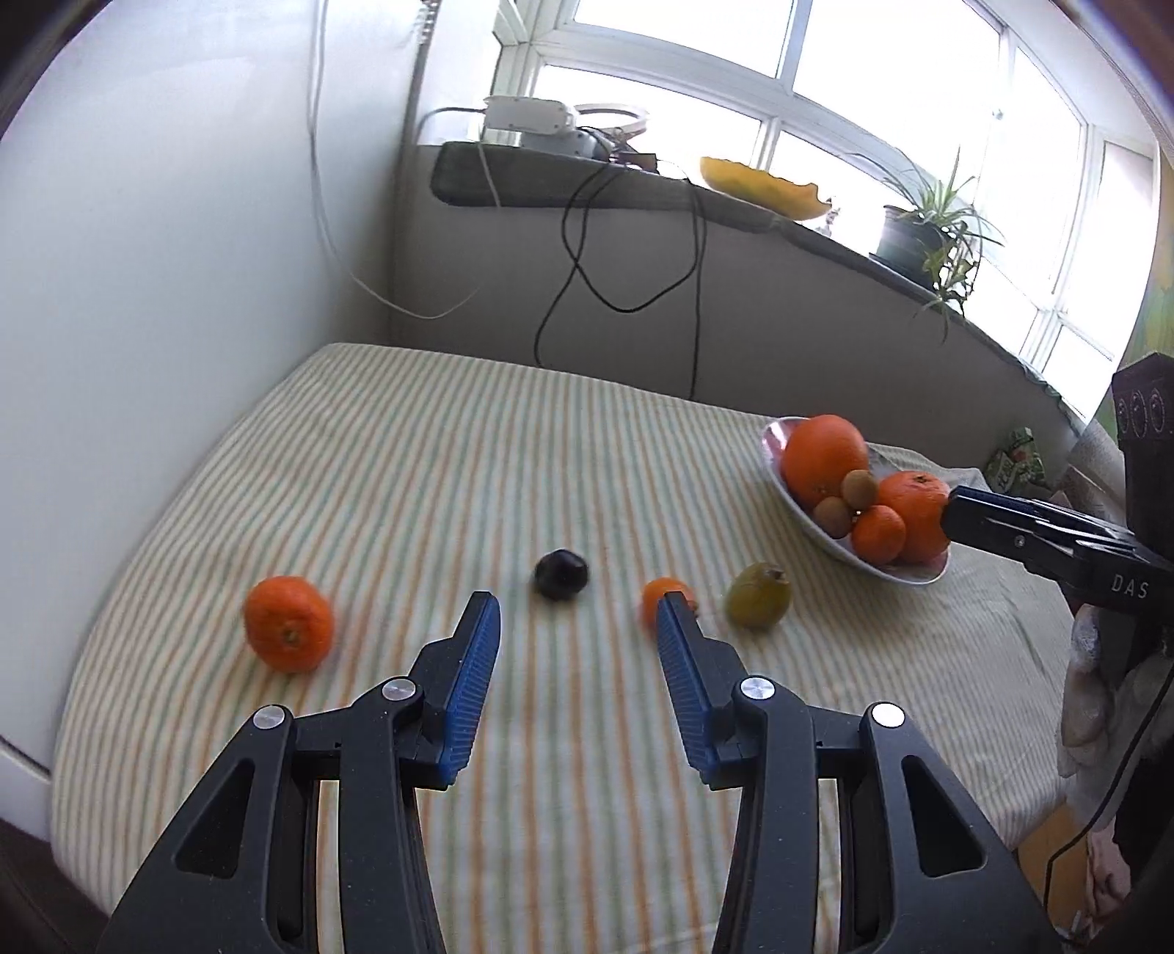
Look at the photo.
If the arm was aimed at the green pear-like fruit at (758, 604) but stopped at the dark plum, on which side of its target did it miss, right or left?
left
Which of the image's two halves, left or right, should you print if you want the part of the floral plate at (903, 571) in the print?
right
If a hand at the photo's centre retreats from the floral plate at (903, 571), does it go left or right?
left
Adding atmospheric haze in post, where far objects fade toward gray, which of the mandarin at (288, 622) or the green pear-like fruit at (758, 604) would keep more of its original color?
the mandarin
Which direction, left or right as seen by the camera, moves the green pear-like fruit at (758, 604) horizontally farther from the dark plum?
right
